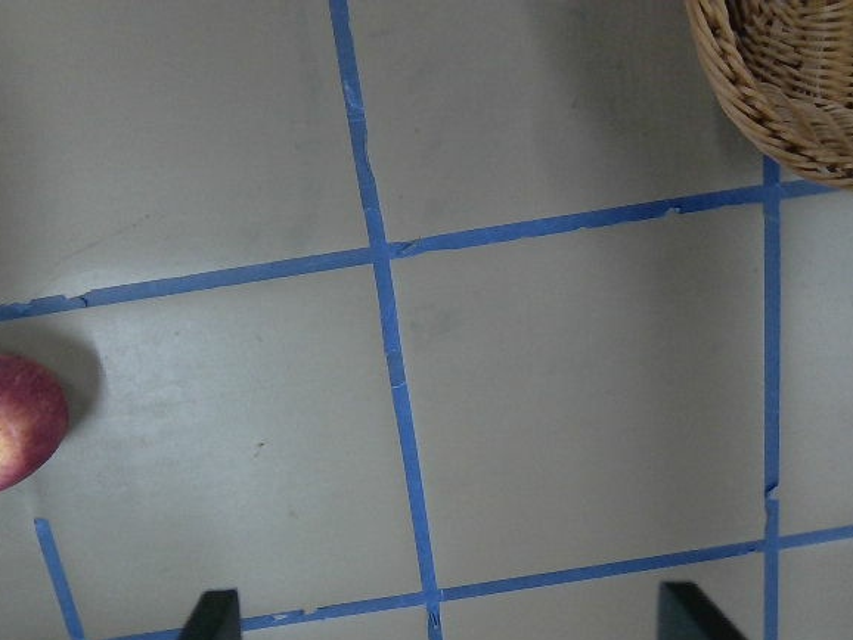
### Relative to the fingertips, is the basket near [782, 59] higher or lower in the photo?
Higher

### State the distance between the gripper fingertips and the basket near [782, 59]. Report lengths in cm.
About 36.8 cm

